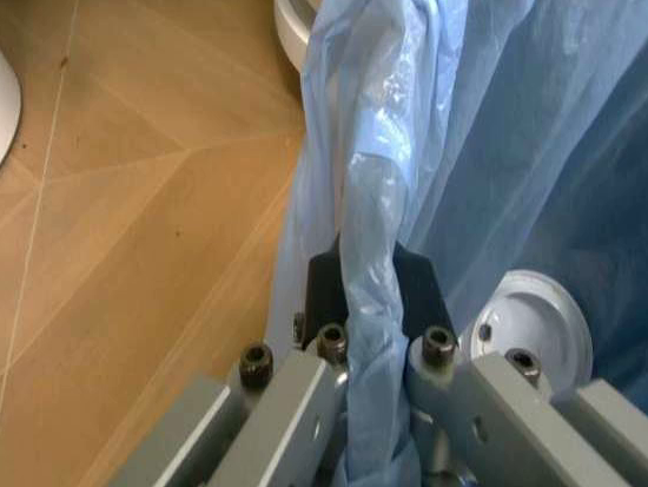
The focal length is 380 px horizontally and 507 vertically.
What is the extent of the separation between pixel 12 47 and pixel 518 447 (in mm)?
865

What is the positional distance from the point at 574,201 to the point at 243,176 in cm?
40.6

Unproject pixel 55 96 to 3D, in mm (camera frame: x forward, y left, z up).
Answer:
(614, 424, 174)

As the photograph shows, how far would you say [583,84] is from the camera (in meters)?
0.184

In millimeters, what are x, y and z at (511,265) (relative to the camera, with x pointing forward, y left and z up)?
(259, -128, -11)

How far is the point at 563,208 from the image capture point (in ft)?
0.775

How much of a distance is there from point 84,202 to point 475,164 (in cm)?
51.8

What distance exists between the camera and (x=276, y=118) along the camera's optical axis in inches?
22.69

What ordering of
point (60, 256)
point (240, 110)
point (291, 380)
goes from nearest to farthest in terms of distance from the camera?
point (291, 380) → point (60, 256) → point (240, 110)

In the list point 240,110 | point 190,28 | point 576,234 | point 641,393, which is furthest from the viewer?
point 190,28

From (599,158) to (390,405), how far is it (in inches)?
7.62

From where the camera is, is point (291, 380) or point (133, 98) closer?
point (291, 380)

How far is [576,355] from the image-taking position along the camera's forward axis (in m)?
0.257

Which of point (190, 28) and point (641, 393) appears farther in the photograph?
point (190, 28)

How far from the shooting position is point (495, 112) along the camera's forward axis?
19.8 centimetres

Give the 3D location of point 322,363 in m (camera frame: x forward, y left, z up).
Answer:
(0.083, 0.000, -0.020)

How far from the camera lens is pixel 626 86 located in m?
0.185

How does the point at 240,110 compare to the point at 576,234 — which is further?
the point at 240,110

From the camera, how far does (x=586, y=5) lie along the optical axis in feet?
0.538

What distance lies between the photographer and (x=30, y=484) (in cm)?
39.2

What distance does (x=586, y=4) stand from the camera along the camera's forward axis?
6.44 inches

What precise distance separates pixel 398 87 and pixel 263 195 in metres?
0.435

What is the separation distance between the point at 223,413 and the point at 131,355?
416 millimetres
